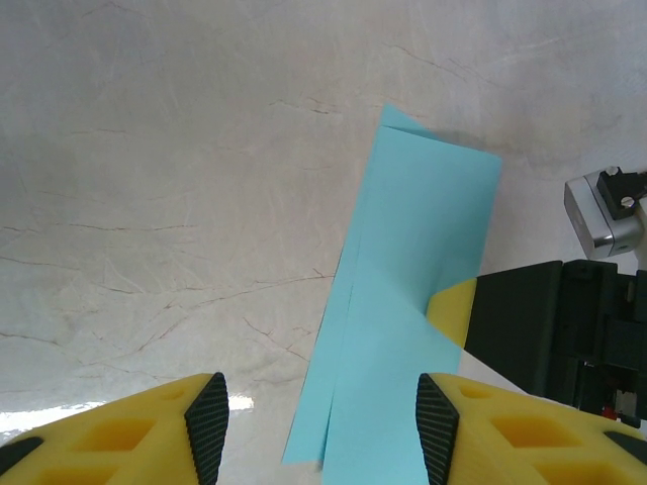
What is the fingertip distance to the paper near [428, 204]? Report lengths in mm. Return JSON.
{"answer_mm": 173}
